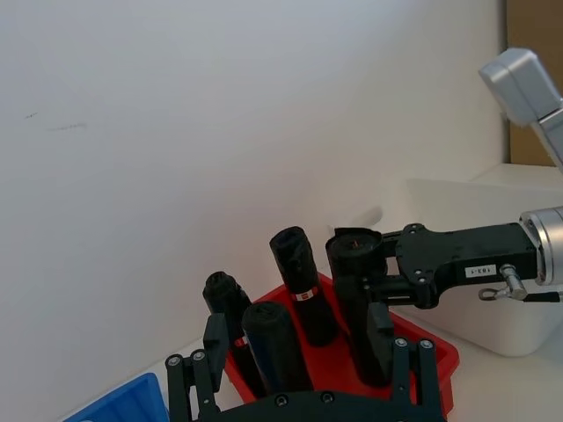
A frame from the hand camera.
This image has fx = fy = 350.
Query: I'm trying to tell which is farther from the camera, the point at (248, 40) or the point at (360, 18).
Result: The point at (360, 18).
Query: How much farther away does the point at (405, 163) sit than the point at (331, 111)?
Result: Roughly 10.5 centimetres.
Query: Okay, how far behind the point at (516, 86) does the point at (19, 35) sit?
Result: Roughly 16.6 centimetres.
Query: How far off is the point at (69, 347) from whoever took this picture?
Result: Roughly 45.5 centimetres.
